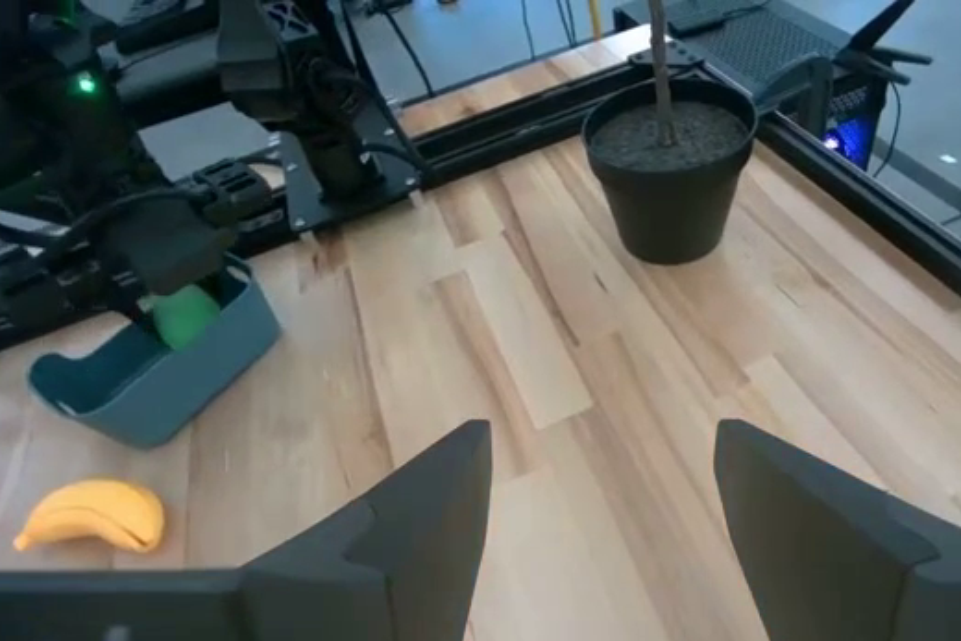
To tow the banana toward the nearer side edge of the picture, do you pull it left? yes
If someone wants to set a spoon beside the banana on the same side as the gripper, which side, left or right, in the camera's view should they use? right
